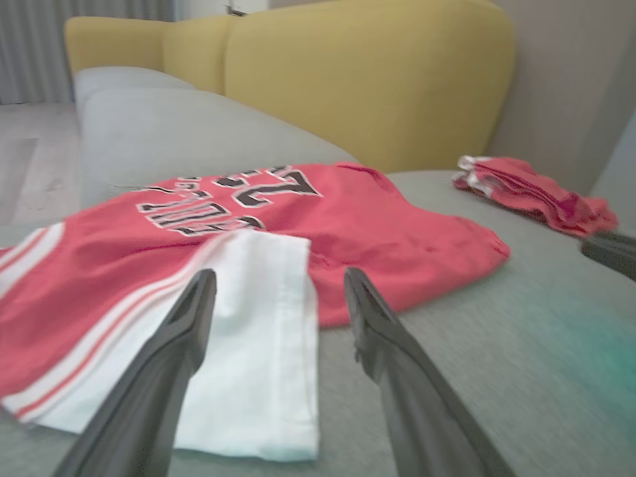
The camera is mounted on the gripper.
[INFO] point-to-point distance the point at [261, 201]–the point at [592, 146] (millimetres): 856
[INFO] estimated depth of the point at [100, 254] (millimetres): 173
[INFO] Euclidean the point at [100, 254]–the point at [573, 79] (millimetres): 926
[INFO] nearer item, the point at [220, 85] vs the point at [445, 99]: point at [445, 99]
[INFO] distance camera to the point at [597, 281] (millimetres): 307
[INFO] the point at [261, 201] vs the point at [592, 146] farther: point at [592, 146]
